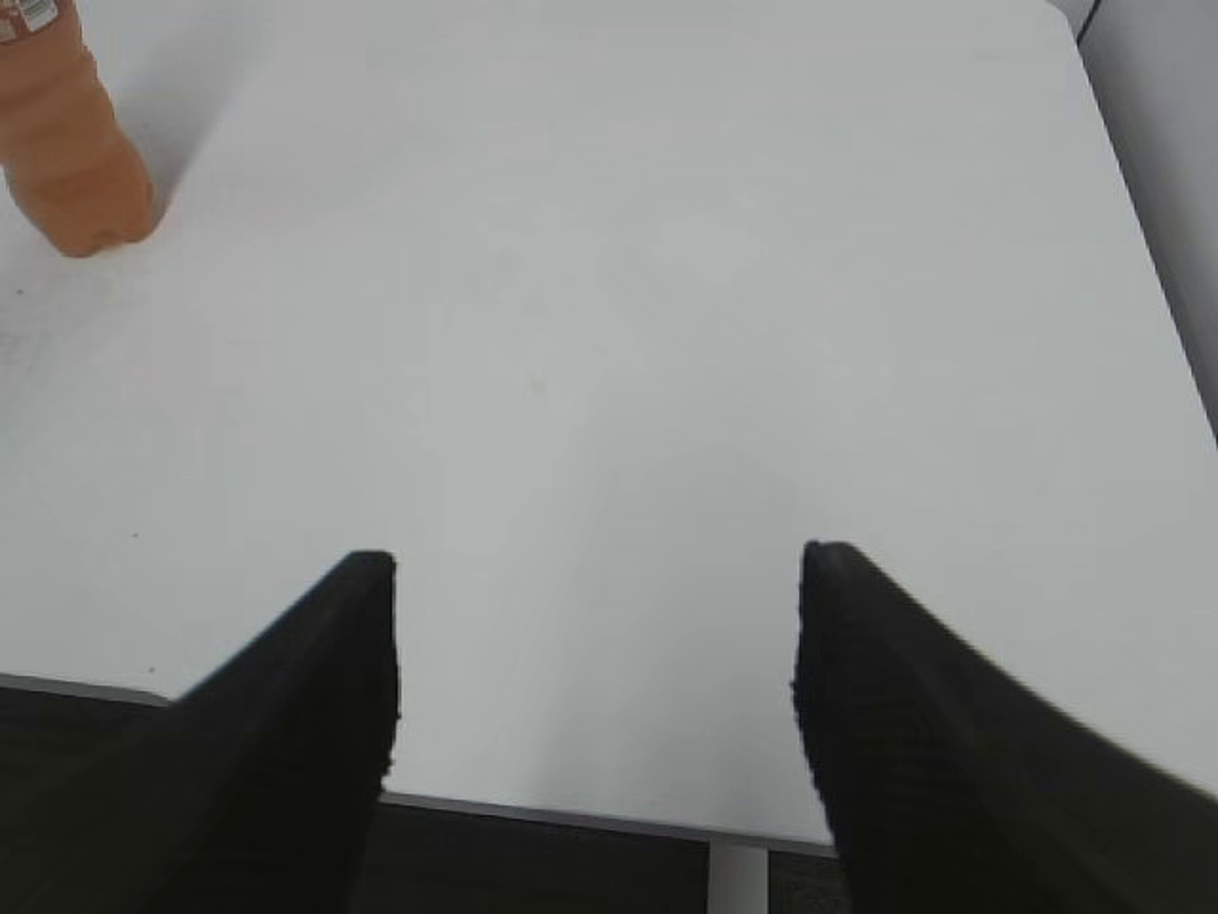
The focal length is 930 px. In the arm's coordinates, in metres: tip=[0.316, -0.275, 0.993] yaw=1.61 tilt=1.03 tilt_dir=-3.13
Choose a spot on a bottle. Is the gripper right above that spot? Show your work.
Bottle: at (73, 170)
Going straight down, the gripper lands at: (552, 907)
Error right in the picture ~ -0.227 m
Error up in the picture ~ 0.298 m
Picture right, in the arm's axes = (cos(yaw), sin(yaw)) = (cos(1.61), sin(1.61)) = (-0.039, 0.999)
Picture up, in the arm's axes = (-sin(yaw), cos(yaw)) = (-0.999, -0.039)
Move = error right * picture right + error up * picture up = -0.227 * (-0.039, 0.999) + 0.298 * (-0.999, -0.039) = (-0.289, -0.238) m
Goal = tip + move = (0.316, -0.275) + (-0.289, -0.238) = (0.027, -0.513) m
Length of the move = sqrt((-0.289)**2 + (-0.238)**2) = 0.374 m
Lined up (within 0.02 m)? 0.374 >= 0.02, so no
